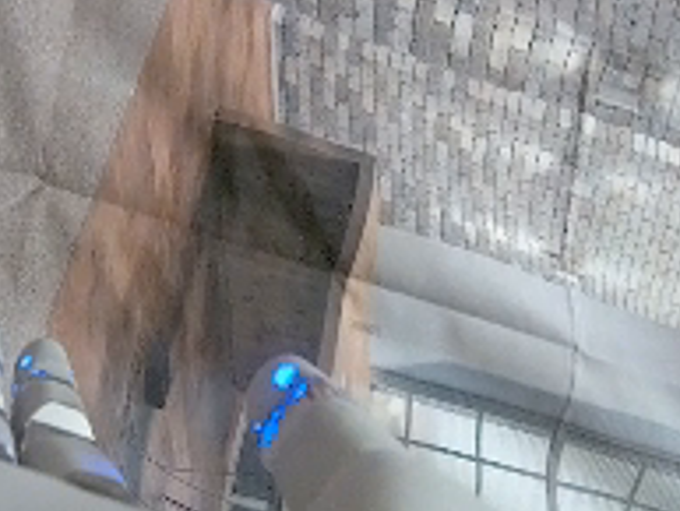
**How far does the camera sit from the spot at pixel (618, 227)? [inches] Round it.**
27 inches

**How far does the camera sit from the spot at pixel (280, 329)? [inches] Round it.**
22 inches

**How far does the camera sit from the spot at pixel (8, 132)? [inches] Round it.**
20 inches

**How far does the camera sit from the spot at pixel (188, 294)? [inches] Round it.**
21 inches

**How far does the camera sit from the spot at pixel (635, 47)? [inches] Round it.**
28 inches

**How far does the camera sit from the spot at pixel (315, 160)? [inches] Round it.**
23 inches

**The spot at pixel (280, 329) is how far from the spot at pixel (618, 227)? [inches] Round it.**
11 inches

